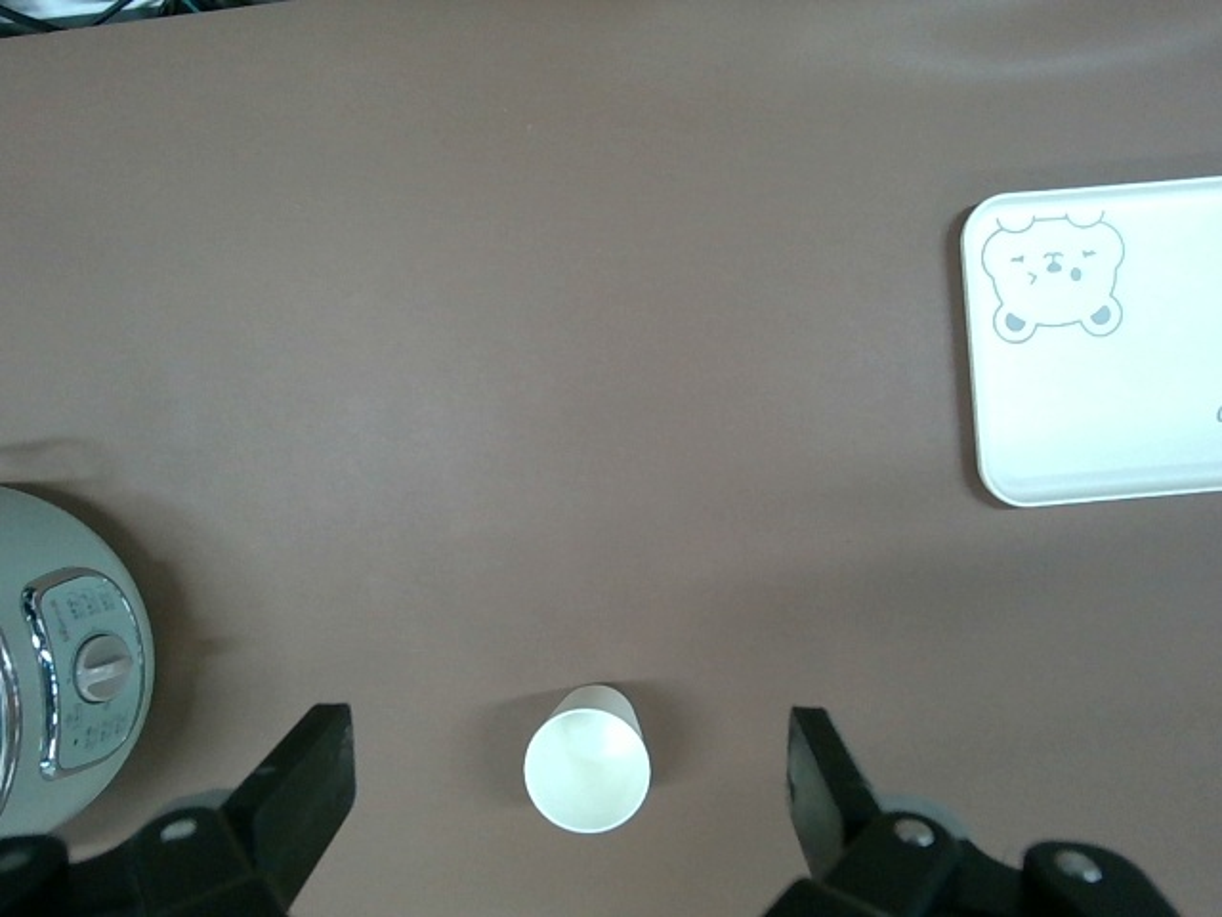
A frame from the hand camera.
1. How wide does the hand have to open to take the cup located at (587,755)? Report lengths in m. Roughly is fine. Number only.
0.08
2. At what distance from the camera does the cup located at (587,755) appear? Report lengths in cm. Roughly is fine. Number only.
45
